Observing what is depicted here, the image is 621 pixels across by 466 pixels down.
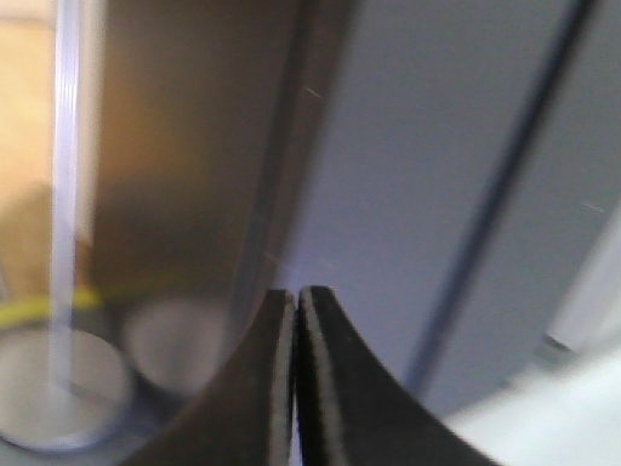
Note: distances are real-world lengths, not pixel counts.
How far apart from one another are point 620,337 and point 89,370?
145.5 cm

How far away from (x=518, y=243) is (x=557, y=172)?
5.49 inches

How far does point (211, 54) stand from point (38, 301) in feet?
2.793

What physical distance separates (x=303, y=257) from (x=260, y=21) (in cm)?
29.3

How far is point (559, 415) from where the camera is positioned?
152.4cm

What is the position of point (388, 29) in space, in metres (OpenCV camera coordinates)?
(0.081, -0.209, 0.607)

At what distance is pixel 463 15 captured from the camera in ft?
2.152

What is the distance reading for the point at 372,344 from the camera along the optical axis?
0.982m

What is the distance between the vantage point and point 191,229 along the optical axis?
0.949 metres

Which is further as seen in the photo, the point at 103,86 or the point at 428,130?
the point at 103,86

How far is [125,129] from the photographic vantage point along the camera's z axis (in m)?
1.116

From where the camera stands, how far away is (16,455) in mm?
1079

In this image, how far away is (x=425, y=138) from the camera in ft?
2.451

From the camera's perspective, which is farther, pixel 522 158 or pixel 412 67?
pixel 522 158

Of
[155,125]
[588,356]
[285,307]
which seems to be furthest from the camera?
[588,356]

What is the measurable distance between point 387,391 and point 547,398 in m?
1.634

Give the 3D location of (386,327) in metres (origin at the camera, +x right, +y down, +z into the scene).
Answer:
(0.120, 0.149, 0.973)

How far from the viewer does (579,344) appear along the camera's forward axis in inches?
64.03

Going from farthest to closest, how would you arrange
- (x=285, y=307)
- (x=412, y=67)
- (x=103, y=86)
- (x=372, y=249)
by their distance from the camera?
(x=103, y=86), (x=372, y=249), (x=412, y=67), (x=285, y=307)

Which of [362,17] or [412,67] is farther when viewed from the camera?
[412,67]

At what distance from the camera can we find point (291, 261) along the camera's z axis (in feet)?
2.439

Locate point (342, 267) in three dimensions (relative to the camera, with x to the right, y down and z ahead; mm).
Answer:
(43, 46, 810)

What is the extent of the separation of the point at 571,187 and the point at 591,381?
2.674 feet
